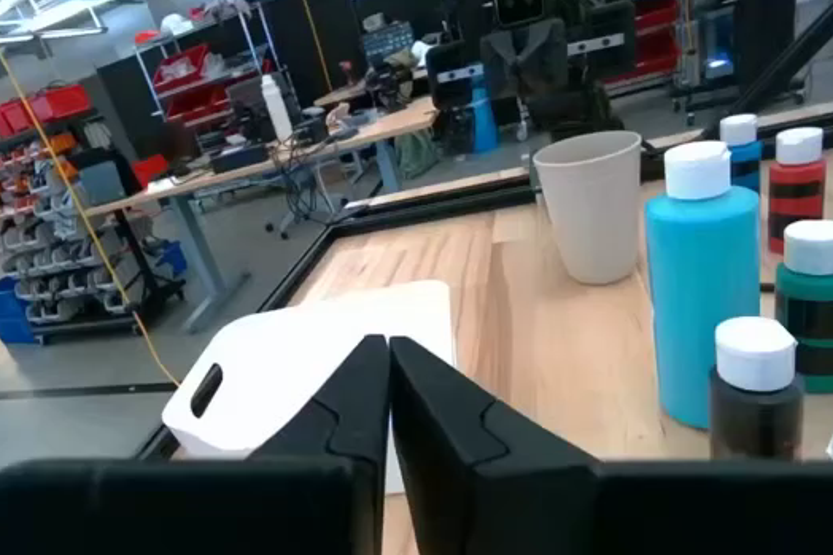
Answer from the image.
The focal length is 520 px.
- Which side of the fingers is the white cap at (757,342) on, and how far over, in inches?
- 6.3 inches to the right
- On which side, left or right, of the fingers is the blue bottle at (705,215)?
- right
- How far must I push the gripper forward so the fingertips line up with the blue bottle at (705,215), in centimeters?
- 14.3 centimeters
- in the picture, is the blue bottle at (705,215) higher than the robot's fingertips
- yes
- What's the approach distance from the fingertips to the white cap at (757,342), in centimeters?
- 9.1 centimeters
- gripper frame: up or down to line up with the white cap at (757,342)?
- down
